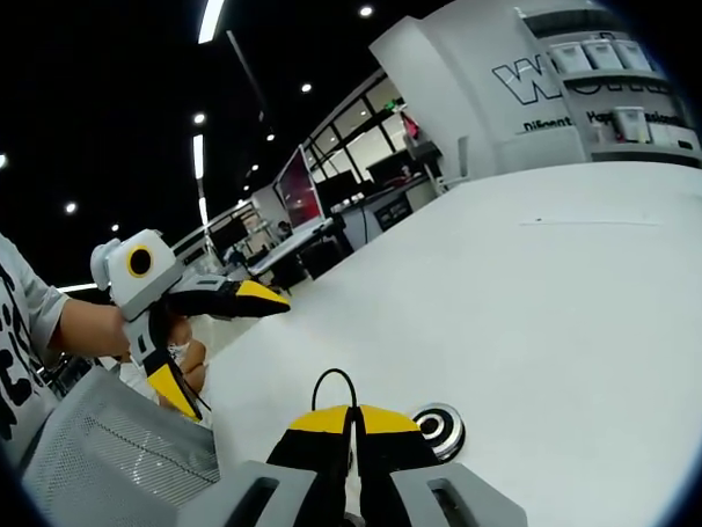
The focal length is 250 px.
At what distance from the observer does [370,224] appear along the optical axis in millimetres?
1970

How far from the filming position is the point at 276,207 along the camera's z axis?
15.407 feet

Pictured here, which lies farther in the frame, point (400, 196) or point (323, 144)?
point (323, 144)

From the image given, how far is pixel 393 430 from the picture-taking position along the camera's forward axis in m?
0.073

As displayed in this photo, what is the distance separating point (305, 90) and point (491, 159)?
7.810 feet

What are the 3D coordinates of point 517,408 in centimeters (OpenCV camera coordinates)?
(11.4, 9.6, 11.7)

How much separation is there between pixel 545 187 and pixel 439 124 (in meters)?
1.843

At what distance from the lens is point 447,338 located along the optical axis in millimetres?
222

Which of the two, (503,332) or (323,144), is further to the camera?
(323,144)

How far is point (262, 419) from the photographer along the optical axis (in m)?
0.223

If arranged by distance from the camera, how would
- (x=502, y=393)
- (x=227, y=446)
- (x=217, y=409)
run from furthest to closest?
(x=217, y=409), (x=227, y=446), (x=502, y=393)

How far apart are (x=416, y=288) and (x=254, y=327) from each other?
1.283ft

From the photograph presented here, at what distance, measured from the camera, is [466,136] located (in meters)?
1.787

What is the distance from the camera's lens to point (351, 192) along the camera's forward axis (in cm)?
246.2

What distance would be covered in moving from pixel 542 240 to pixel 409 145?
222.5 centimetres

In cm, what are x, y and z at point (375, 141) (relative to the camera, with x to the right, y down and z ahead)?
(35.2, -176.7, 323.0)

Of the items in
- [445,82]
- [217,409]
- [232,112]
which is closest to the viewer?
[217,409]

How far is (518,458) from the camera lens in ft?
0.276

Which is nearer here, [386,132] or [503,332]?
[503,332]

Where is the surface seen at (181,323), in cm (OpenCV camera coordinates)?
(-18.6, 6.2, 21.6)

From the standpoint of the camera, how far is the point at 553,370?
0.123m

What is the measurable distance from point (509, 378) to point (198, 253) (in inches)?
191.98

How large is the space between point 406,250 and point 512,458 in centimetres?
45.6
